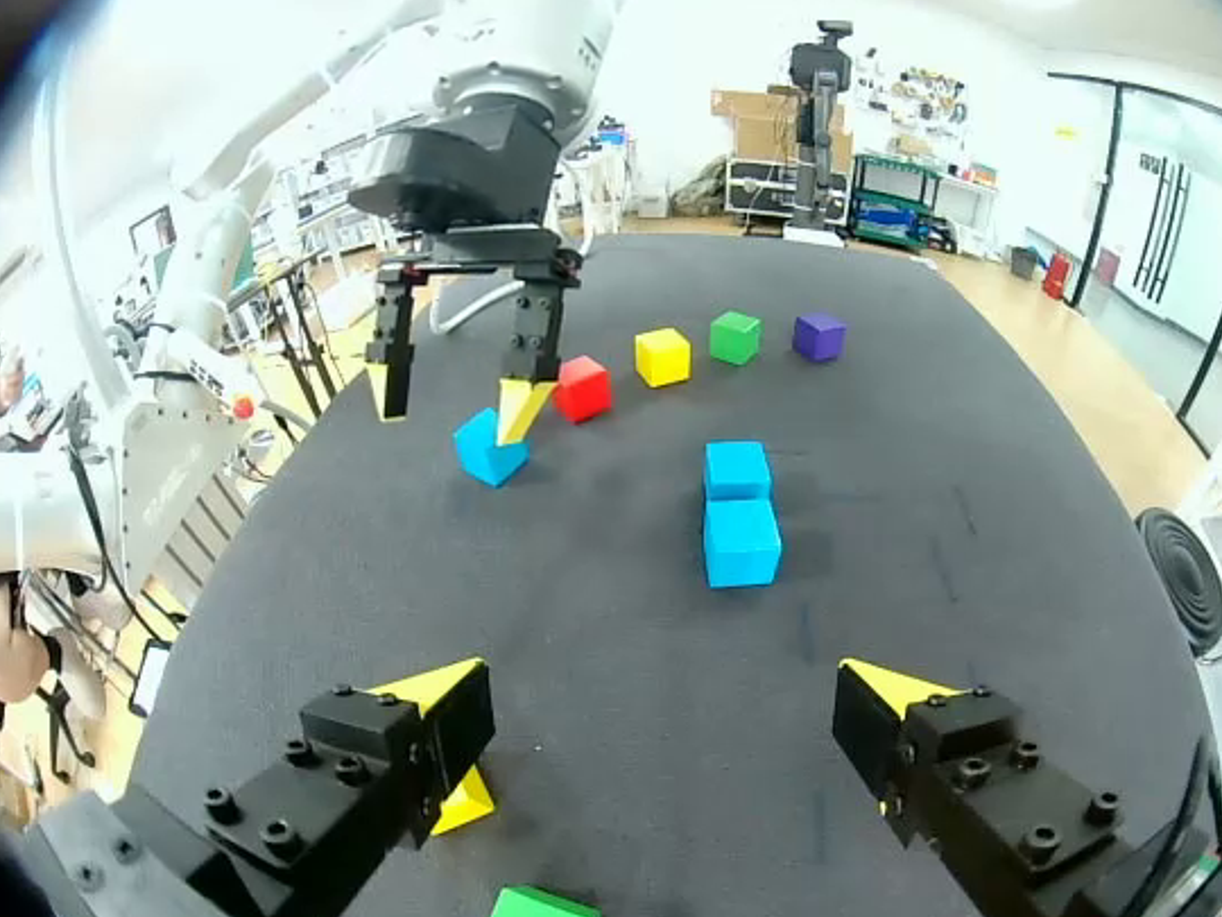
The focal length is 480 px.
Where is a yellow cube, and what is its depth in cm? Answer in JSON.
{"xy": [664, 354], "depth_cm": 32.6}
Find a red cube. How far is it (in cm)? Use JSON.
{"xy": [582, 388], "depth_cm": 29.9}
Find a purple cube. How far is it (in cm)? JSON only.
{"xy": [820, 336], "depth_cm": 35.6}
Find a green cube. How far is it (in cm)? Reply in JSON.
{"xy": [734, 336], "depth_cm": 35.0}
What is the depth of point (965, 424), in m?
0.322
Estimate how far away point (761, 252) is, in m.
0.573
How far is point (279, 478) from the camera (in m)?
0.273
